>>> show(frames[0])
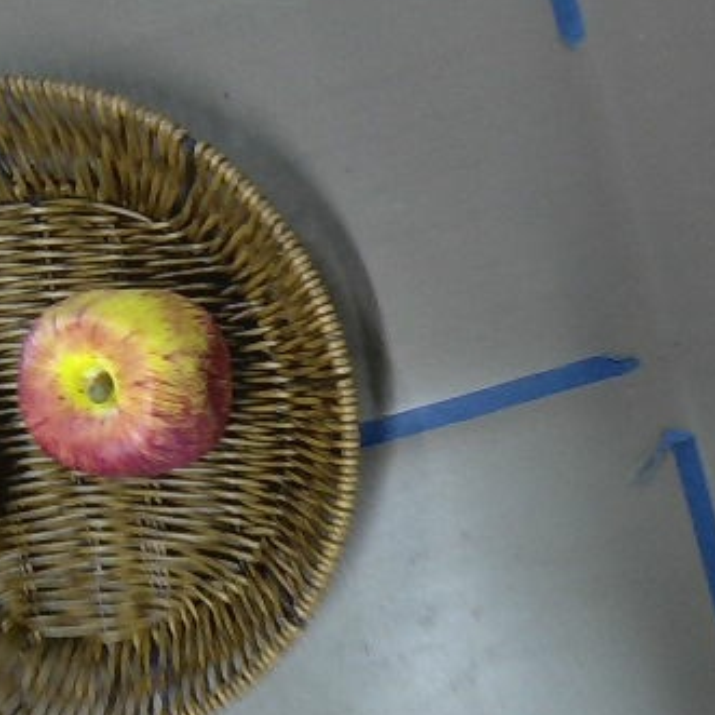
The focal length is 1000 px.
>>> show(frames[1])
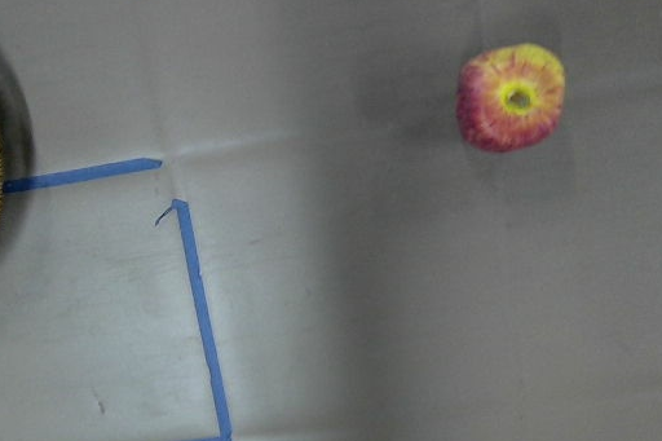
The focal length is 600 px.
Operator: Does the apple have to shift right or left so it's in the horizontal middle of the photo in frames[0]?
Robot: Right
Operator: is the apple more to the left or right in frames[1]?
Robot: Right
